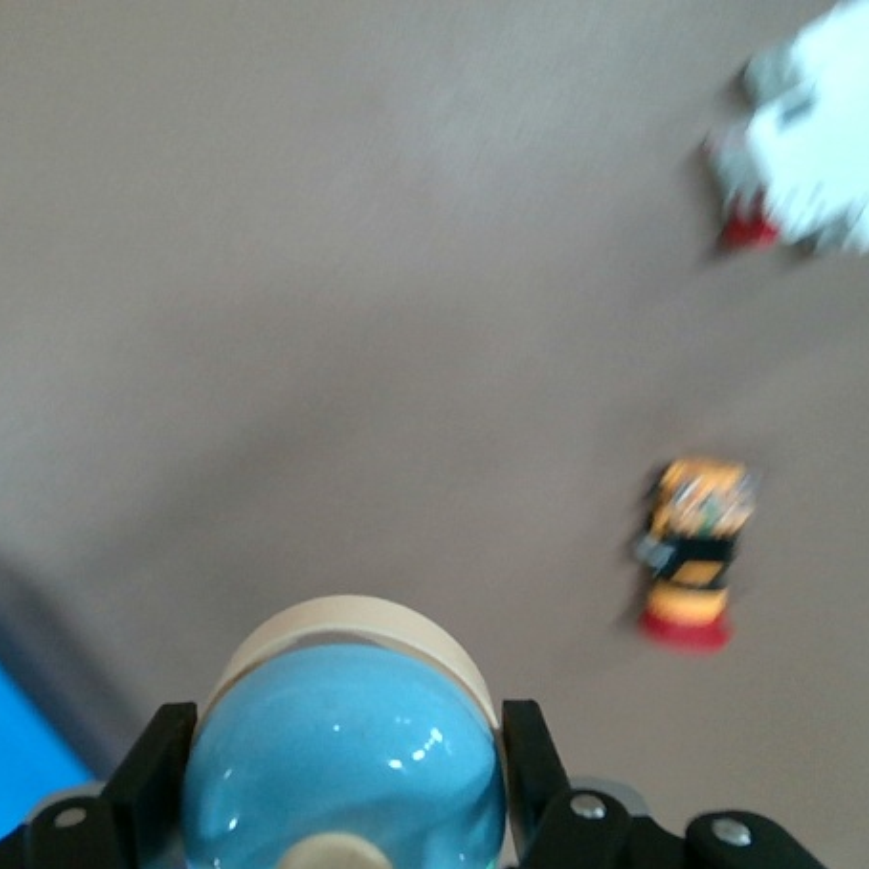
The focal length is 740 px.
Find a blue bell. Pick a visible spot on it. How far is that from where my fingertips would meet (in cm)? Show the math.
Where the fingertips would meet: pixel (347, 732), depth ≈ 16.4 cm
Blue bell: pixel (345, 766), depth ≈ 11.9 cm
Ahead = object depth - fingertip depth = 11.9 - 16.4 = -4.5 cm
Right of the fingertips ≈ 0.3 cm
Down from the fingertips ≈ -1.1 cm
Total distance = √(ahead² + right² + down²) = √((-4.5)² + 0.3² + (-1.1)²) = 4.6 cm
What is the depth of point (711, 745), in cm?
36.7
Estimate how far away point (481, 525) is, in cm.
32.9
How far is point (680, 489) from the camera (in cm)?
30.4
